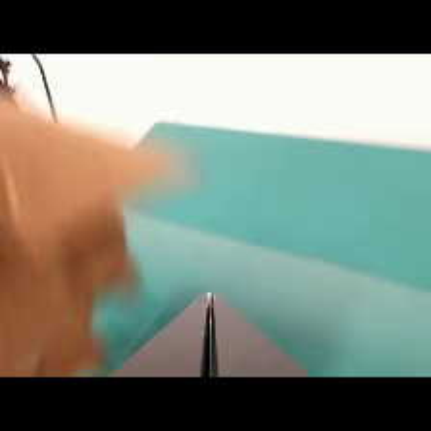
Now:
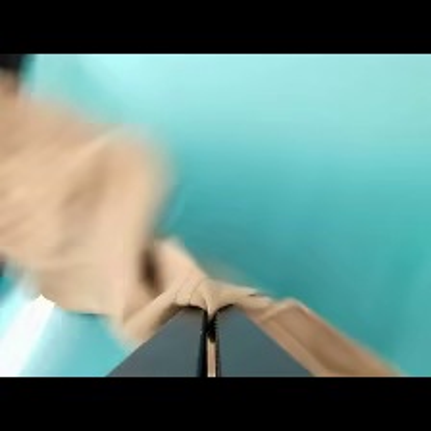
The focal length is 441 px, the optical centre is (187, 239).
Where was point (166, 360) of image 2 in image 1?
on the gripper
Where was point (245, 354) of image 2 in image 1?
on the gripper
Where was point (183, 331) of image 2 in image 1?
on the gripper
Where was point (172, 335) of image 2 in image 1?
on the gripper
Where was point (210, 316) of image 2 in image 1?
on the gripper
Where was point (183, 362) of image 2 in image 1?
on the gripper
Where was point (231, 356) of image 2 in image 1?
on the gripper
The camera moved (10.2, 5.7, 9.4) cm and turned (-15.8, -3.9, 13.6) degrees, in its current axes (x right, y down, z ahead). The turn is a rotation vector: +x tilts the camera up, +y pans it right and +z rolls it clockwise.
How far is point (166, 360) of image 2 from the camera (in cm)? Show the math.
Same point in image 1: it moves with the camera, so can't triangulate
Depth ≈ 11.2 cm
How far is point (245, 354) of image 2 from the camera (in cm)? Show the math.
Same point in image 1: it moves with the camera, so can't triangulate
Depth ≈ 11.5 cm
